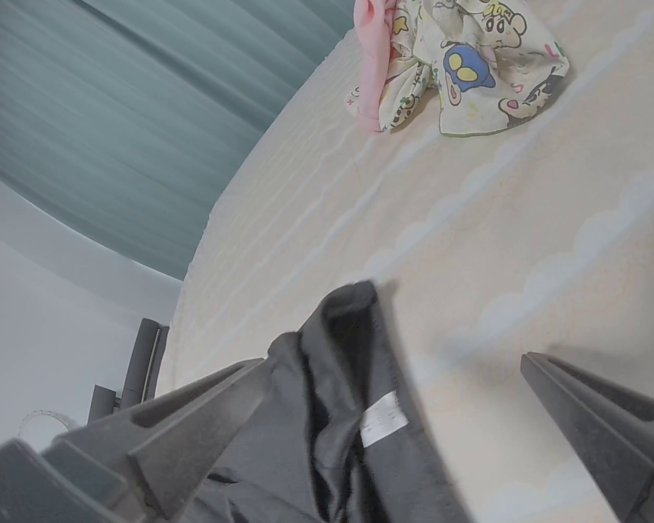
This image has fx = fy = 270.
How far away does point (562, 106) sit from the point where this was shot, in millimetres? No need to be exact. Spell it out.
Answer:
one hundred four millimetres
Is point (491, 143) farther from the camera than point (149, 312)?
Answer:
no
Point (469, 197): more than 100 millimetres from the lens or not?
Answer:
yes
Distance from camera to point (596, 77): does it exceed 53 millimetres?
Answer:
yes
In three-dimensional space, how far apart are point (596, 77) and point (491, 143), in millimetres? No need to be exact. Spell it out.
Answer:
eighty millimetres
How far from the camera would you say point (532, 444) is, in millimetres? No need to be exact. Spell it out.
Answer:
seventy-nine millimetres
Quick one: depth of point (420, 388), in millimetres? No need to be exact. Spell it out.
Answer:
one hundred thirty-three millimetres
